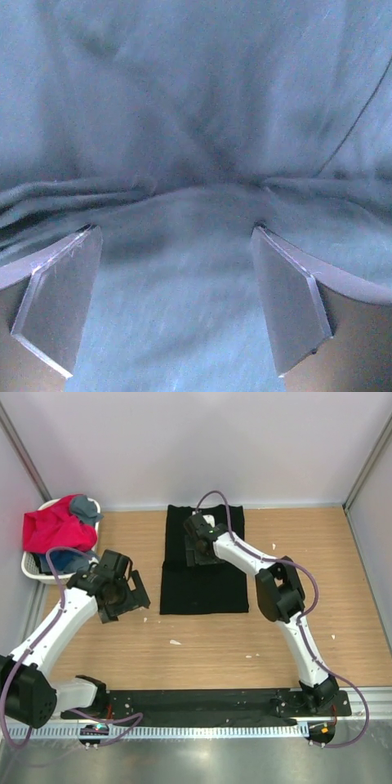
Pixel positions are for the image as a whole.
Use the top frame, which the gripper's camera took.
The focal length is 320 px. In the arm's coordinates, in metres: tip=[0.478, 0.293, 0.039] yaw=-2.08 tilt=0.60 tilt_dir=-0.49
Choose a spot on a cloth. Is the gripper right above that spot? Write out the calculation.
Cloth: at (180, 122)
Where the gripper would land: (174, 224)
Error right in the image ~ 0.002 m
Error up in the image ~ 0.050 m
Image right, in the arm's axes = (cos(yaw), sin(yaw)) = (cos(-2.08), sin(-2.08)) = (-0.487, -0.873)
Image up, in the arm's axes = (-sin(yaw), cos(yaw)) = (0.873, -0.487)
Move = error right * image right + error up * image up = 0.002 * (-0.487, -0.873) + 0.050 * (0.873, -0.487) = (0.043, -0.026) m
New position = tip + move = (0.478, 0.293) + (0.043, -0.026) = (0.521, 0.267) m
Distance to move = sqrt(0.043**2 + (-0.026)**2) = 0.050 m
Lined up (within 0.02 m)? 0.050 >= 0.02, so no
